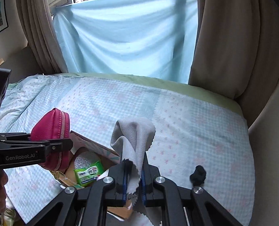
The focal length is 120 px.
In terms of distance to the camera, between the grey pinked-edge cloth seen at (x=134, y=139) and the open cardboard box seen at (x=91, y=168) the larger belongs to the open cardboard box.
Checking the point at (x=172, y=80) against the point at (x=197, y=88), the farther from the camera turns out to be the point at (x=172, y=80).
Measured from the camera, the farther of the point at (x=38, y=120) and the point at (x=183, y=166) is the point at (x=38, y=120).
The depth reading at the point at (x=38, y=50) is 81.2 centimeters.
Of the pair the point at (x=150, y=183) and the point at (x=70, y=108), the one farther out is the point at (x=70, y=108).
